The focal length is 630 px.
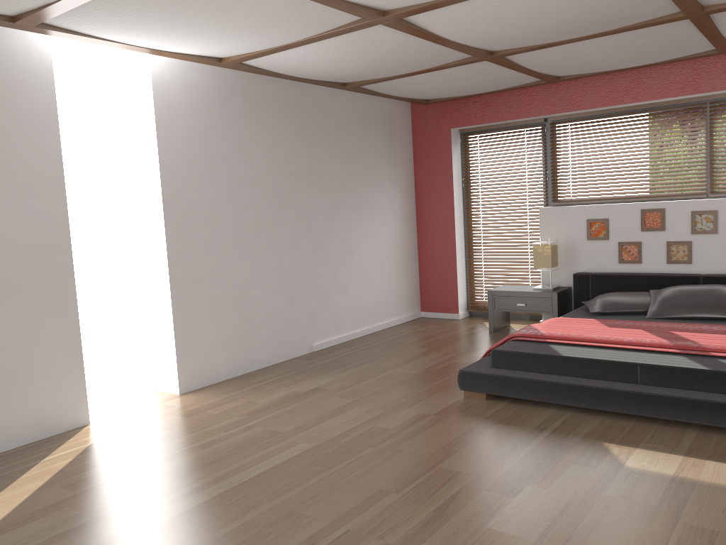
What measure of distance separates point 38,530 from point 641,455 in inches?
110

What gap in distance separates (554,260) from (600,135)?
4.30 ft

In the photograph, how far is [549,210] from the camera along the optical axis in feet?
20.3

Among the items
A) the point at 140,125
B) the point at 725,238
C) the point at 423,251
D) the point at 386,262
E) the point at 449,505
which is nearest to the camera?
the point at 449,505

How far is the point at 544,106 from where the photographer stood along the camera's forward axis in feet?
20.3

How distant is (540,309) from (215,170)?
3202 millimetres

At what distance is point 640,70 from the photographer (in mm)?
5641

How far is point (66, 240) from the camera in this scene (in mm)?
3952

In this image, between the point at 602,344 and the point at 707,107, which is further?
the point at 707,107

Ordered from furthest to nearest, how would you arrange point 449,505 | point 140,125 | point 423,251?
point 423,251
point 140,125
point 449,505

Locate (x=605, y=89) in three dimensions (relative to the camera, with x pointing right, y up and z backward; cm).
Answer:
(225, 170, -584)

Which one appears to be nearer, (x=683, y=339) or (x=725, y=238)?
(x=683, y=339)

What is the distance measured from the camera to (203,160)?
15.7 feet

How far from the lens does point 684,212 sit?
5.47 m

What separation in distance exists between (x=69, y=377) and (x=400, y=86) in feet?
11.7

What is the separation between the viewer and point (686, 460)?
3.01m

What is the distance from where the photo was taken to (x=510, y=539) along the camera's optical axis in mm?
2400

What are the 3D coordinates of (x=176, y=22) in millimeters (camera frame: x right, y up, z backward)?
(-989, 1323, -3330)

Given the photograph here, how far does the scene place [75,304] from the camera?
158 inches

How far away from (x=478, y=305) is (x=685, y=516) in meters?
4.61

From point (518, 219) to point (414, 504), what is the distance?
4476 mm

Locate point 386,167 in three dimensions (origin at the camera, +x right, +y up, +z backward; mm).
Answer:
(247, 1128, -6734)

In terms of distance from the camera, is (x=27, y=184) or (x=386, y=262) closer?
(x=27, y=184)
